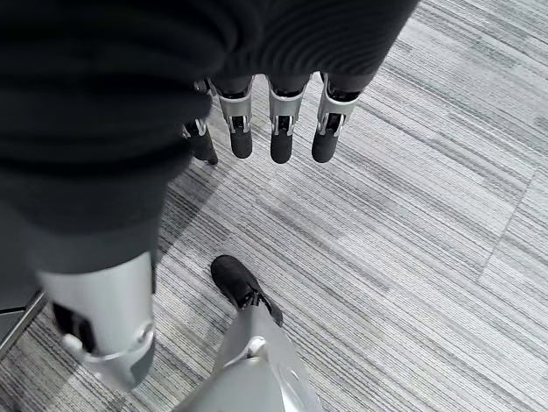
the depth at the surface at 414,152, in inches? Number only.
24.9
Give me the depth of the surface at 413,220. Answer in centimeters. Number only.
59.1
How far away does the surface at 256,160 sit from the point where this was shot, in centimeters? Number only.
63.5
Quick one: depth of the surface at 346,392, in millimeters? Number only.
504
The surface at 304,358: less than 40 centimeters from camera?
No.
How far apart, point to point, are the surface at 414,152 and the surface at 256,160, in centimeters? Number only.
34.7
